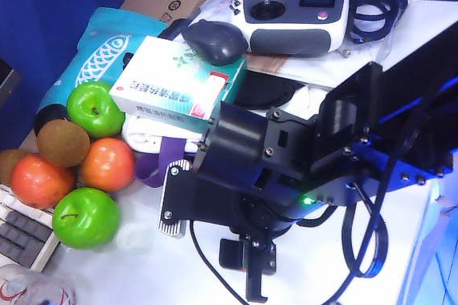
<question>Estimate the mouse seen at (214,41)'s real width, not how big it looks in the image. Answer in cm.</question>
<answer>I'd say 5.5 cm.</answer>
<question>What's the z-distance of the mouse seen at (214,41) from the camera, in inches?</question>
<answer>About 17.3 in.</answer>
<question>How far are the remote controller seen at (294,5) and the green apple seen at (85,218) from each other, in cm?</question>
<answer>Just about 38.0 cm.</answer>
